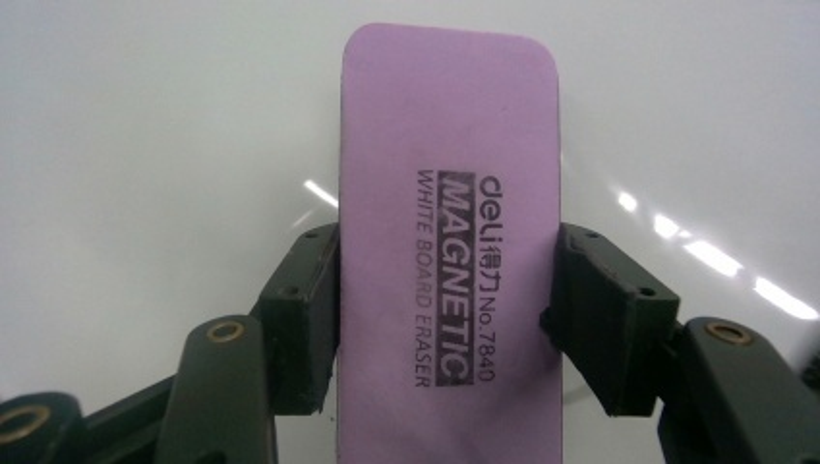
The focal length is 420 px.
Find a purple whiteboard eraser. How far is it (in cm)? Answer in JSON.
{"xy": [451, 186], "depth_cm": 9.0}
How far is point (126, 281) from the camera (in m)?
0.20
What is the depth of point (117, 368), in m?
0.20
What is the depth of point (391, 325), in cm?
8.7
